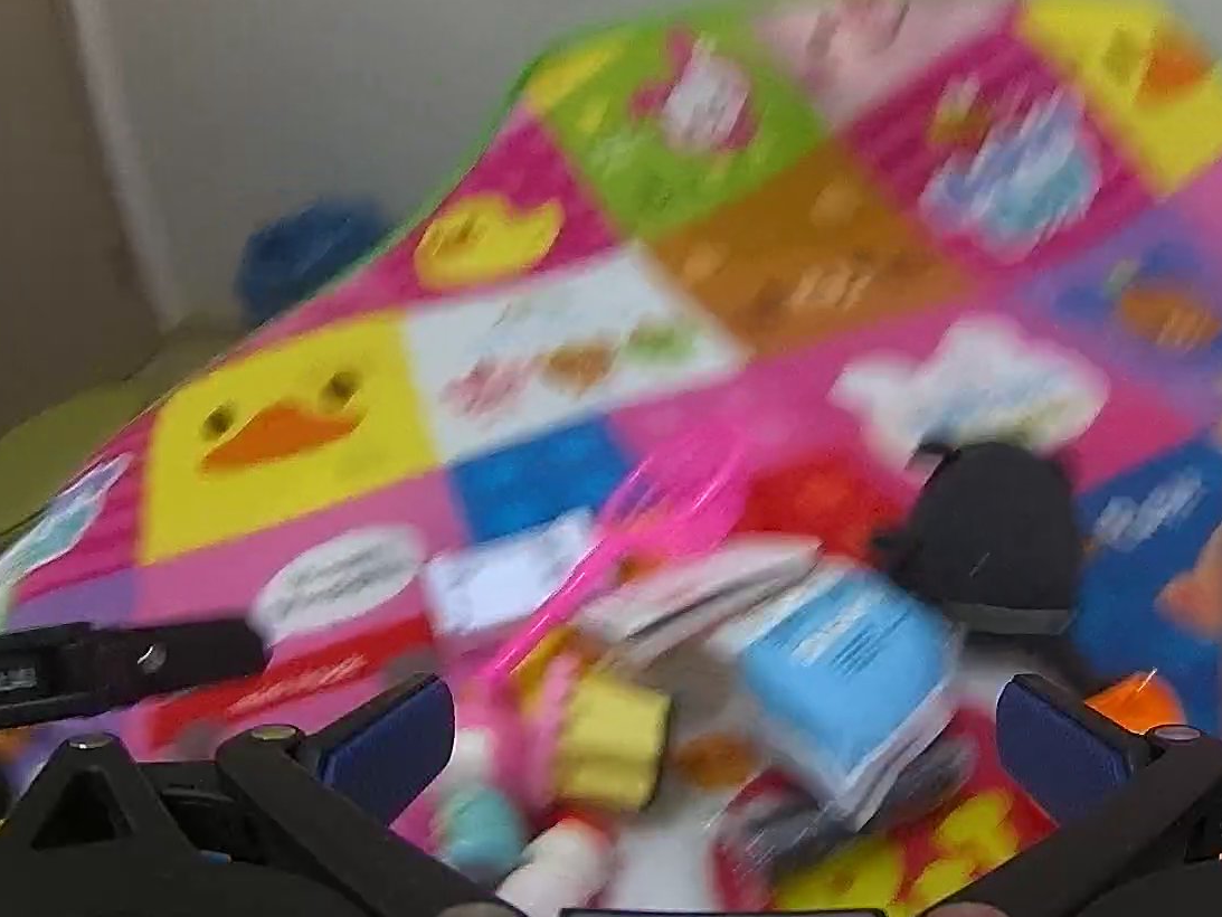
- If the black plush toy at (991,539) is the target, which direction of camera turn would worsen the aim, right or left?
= left
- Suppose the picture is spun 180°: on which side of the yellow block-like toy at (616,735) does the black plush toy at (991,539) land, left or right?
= left
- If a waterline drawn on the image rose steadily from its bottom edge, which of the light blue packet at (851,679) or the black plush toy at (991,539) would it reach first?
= the light blue packet
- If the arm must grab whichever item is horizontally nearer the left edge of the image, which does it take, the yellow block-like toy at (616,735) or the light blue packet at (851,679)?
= the yellow block-like toy
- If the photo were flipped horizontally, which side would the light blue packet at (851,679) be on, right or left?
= left
